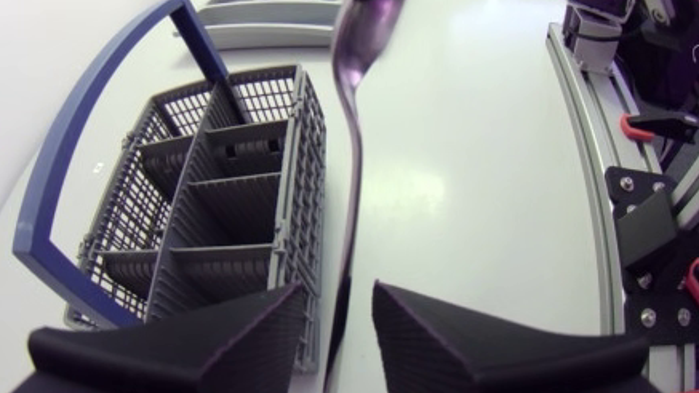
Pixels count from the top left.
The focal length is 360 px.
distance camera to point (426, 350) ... 6.2 cm
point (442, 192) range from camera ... 32.7 cm
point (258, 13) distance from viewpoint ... 54.5 cm
